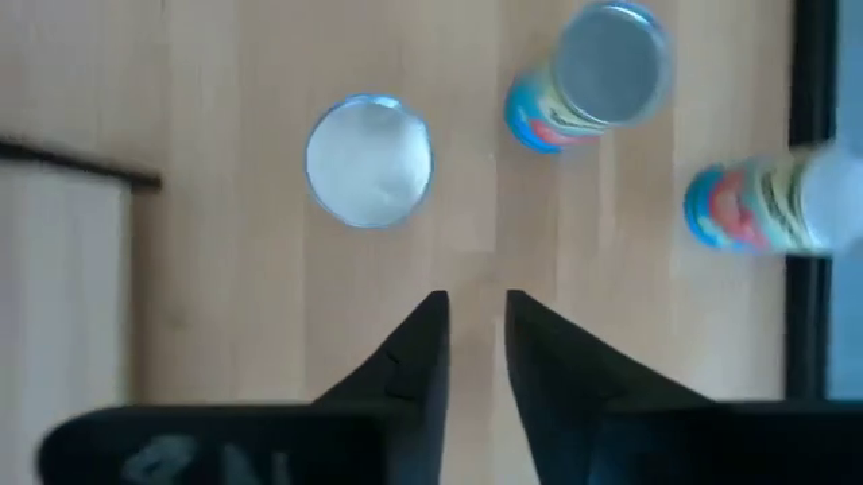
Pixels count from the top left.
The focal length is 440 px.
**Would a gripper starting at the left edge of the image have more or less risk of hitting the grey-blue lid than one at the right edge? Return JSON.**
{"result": "less"}

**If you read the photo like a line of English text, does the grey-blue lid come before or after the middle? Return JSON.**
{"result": "after"}

